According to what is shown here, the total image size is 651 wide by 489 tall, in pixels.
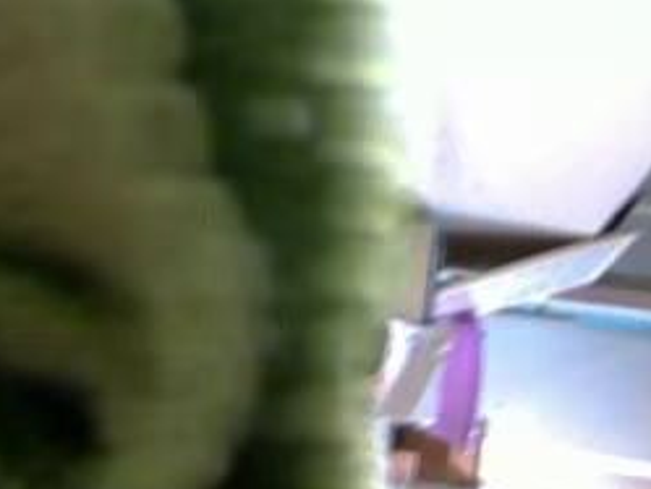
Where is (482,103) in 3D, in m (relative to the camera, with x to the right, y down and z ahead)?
(0.151, -0.139, 0.891)

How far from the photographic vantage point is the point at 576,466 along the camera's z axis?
124.55 inches

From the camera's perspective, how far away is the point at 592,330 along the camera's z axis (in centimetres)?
312.7

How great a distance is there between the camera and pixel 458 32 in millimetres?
731

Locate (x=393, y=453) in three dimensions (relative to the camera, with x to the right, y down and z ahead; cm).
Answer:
(14.1, 45.7, 186.5)

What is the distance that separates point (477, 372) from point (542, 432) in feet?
5.011

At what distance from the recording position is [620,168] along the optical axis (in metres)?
1.065

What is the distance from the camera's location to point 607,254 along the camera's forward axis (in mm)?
1581

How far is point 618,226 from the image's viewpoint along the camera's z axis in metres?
1.418

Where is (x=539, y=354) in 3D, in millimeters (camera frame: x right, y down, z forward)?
(747, 397, 3146)

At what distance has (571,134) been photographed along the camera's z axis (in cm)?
96.1

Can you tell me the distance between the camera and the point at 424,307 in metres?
1.365

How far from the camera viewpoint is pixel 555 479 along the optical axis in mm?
3173
